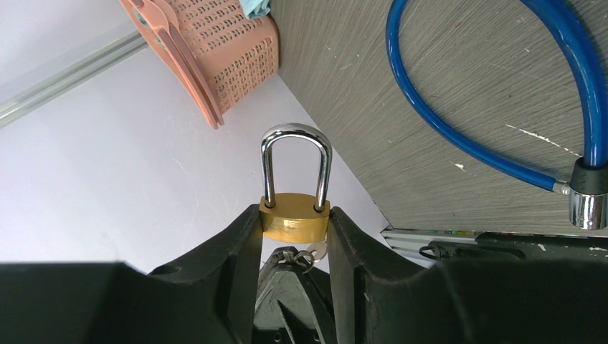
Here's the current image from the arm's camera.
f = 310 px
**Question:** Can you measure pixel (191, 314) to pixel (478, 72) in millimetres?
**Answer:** 302 mm.

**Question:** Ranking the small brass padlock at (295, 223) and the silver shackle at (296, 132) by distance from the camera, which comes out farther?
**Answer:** The small brass padlock.

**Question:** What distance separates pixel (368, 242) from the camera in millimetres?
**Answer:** 96 mm.

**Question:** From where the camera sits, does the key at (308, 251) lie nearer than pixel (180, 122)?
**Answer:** Yes.

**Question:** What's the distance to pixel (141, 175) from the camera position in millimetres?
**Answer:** 702 mm.

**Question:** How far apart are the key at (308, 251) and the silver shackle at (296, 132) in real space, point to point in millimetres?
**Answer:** 86 mm.

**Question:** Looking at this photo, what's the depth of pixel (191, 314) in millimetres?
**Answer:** 53 mm.

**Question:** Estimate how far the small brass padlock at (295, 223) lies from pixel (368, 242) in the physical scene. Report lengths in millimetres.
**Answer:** 46 mm.

